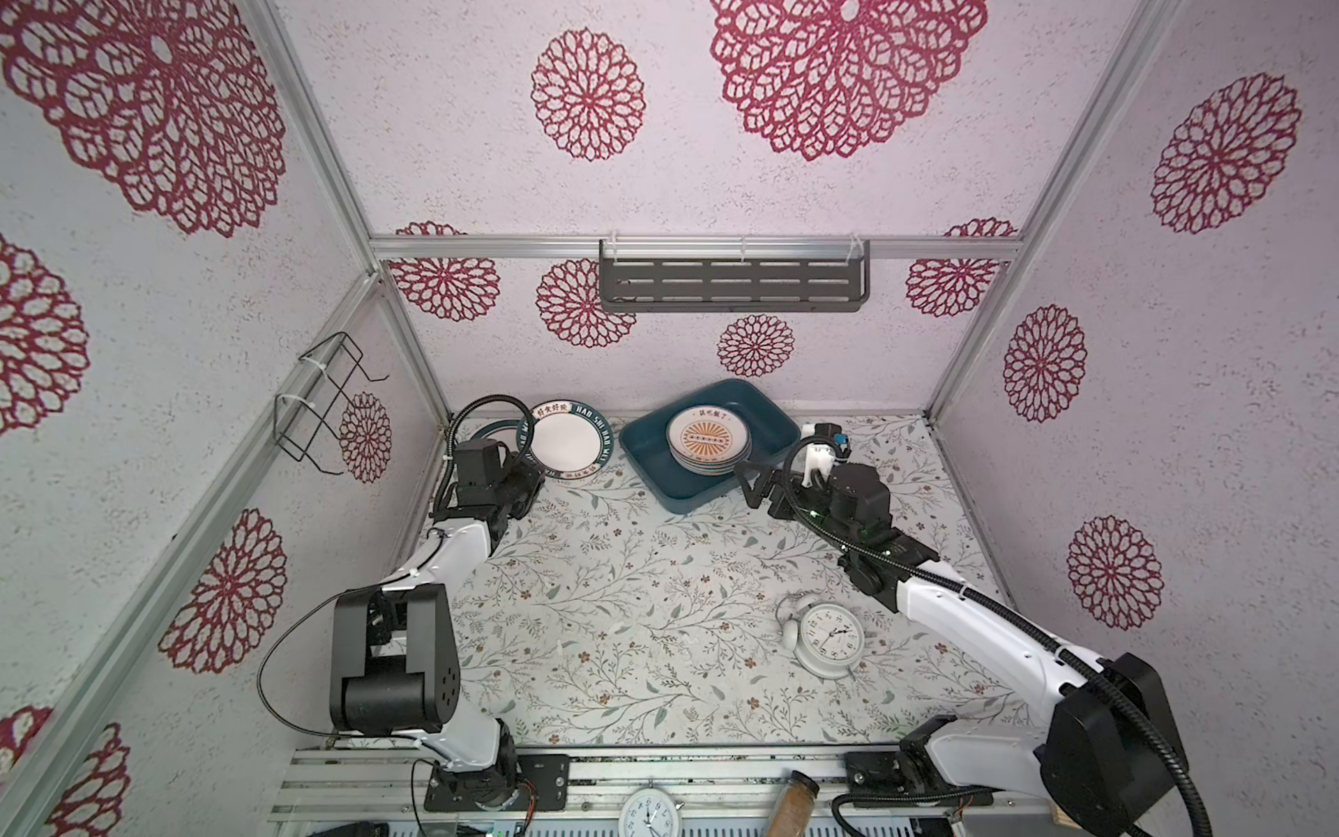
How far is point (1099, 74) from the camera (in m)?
0.77
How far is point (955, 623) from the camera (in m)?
0.53
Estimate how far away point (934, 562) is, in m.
0.58
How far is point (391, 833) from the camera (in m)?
0.72
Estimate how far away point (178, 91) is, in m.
0.60
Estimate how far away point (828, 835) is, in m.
0.72
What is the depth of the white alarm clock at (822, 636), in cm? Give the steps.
Opposite edges: (781, 636), (864, 636)
Physical span ≈ 13.6 cm
Apparent span = 864 − 781 = 83 px
Focal length ≈ 520 px
Distance = focal length × physical span / apparent span = 520 × 13.6 / 83 = 85.2 cm
